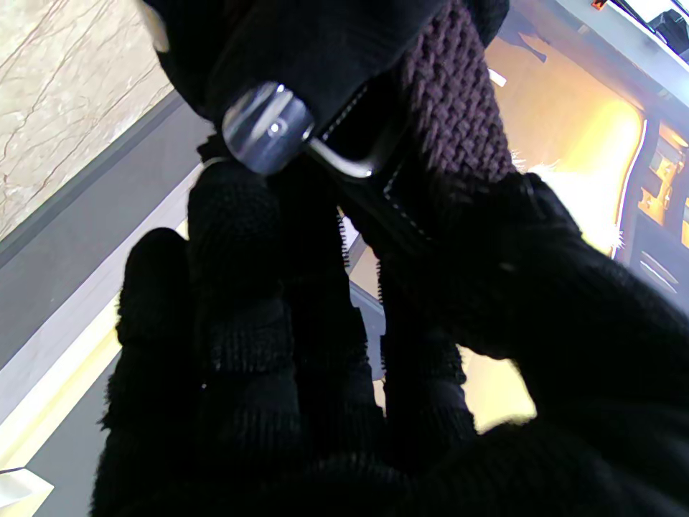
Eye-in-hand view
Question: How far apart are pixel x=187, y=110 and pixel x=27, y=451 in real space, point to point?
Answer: About 38.3 cm apart.

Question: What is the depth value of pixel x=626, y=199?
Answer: Looks like 70.6 cm.

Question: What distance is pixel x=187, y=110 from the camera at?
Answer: I'd say 46.9 cm.

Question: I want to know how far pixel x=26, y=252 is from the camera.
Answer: 36.0 cm, roughly.

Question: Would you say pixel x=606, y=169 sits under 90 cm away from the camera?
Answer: yep

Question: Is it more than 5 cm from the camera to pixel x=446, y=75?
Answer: yep

